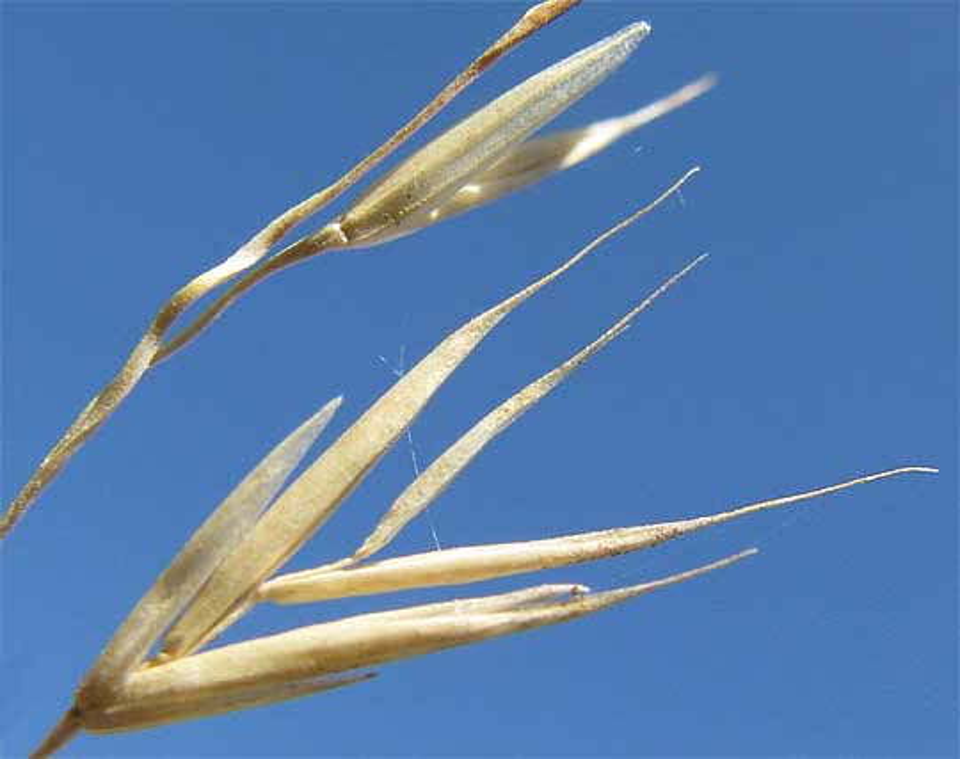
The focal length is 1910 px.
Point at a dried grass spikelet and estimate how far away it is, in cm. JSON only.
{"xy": [306, 507], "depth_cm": 2.6}
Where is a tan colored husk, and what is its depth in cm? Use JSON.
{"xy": [509, 553], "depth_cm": 2.6}
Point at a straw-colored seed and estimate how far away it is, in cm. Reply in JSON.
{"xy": [356, 647], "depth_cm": 2.5}
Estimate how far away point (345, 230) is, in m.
0.027
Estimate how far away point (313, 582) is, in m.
0.026
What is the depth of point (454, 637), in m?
0.025
